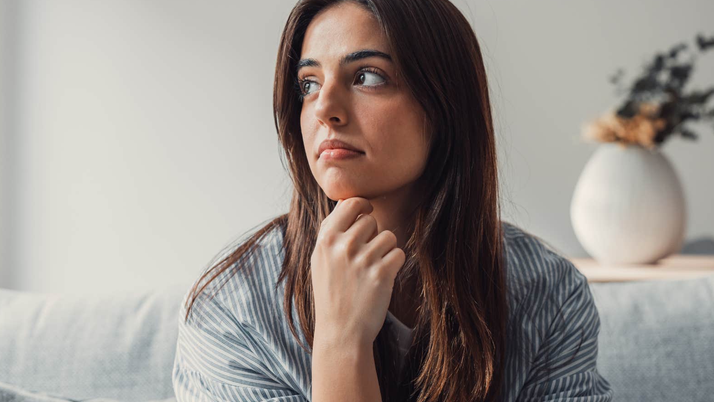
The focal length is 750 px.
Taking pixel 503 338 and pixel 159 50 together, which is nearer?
pixel 503 338

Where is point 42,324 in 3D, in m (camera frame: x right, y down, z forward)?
(-0.49, 0.19, 1.15)

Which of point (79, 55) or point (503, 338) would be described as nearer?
point (503, 338)

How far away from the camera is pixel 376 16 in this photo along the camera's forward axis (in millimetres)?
856

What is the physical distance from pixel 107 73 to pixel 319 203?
7.03ft

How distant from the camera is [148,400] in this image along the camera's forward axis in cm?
112

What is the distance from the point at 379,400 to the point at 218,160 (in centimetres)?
219

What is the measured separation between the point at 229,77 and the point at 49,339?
1.87 meters

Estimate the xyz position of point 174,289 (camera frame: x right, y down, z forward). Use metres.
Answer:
(-0.31, 0.15, 1.25)

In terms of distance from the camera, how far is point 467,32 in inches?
35.7

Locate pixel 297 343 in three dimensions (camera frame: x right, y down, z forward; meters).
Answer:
(-0.07, 0.17, 0.90)

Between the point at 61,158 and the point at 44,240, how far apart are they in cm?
33

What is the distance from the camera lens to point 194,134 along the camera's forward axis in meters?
2.87

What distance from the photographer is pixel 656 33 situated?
287 cm

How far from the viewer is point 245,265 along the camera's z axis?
0.96 m

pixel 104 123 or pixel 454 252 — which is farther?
pixel 104 123

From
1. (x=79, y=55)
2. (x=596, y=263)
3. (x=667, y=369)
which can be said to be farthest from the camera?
(x=79, y=55)

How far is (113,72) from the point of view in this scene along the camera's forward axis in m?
2.85

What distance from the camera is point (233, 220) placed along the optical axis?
2889 millimetres

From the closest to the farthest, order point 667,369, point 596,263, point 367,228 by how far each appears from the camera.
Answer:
point 367,228 < point 667,369 < point 596,263

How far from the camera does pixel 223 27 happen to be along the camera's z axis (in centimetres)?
287

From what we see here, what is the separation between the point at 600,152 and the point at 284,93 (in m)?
1.38

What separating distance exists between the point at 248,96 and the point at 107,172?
2.03 ft
